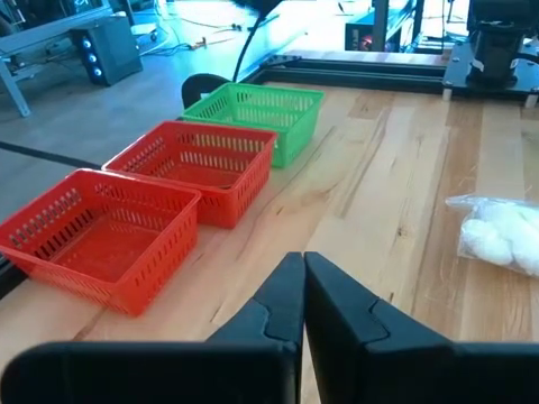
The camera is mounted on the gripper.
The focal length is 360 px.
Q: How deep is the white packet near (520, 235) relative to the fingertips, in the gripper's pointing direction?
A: Roughly 0.155 m.
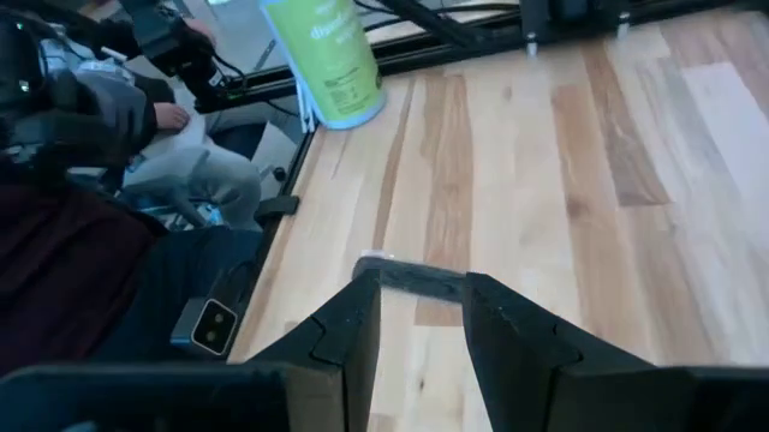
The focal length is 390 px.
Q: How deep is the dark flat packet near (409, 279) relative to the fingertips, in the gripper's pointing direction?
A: Roughly 0.232 m.
